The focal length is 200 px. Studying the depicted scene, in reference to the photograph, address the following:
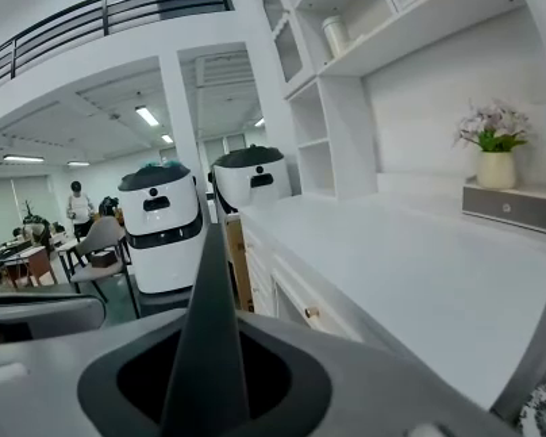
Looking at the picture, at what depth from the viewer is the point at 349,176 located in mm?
846

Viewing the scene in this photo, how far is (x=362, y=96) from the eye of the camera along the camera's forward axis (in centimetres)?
80.9

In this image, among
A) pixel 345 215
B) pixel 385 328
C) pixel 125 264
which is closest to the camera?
pixel 385 328

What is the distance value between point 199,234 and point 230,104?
4.058 m

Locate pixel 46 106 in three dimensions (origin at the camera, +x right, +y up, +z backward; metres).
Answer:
(-3.156, 1.677, -1.500)

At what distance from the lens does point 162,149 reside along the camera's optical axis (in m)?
4.501

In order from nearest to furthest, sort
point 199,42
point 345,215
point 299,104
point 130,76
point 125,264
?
point 345,215, point 299,104, point 125,264, point 199,42, point 130,76

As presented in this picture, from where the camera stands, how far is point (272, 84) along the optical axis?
64.16 inches

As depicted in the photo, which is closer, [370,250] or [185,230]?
[370,250]

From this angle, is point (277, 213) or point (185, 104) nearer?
point (277, 213)

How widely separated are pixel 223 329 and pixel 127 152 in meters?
5.693

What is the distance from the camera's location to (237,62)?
2.631m

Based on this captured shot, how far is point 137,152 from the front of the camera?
4335 millimetres

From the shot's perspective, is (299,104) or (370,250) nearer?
(370,250)

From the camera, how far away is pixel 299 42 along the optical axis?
0.696m

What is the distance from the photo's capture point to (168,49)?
5.096ft

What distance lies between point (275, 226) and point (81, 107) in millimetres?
3658

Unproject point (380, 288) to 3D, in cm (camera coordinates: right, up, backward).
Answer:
(16.4, -10.4, -30.1)

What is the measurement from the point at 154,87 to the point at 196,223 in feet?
9.259

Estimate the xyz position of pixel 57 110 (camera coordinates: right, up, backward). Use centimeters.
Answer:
(-319.8, 171.5, -173.0)

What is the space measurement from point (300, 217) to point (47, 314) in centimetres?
69.6

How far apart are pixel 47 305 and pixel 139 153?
567.3 centimetres

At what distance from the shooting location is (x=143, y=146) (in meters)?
4.246
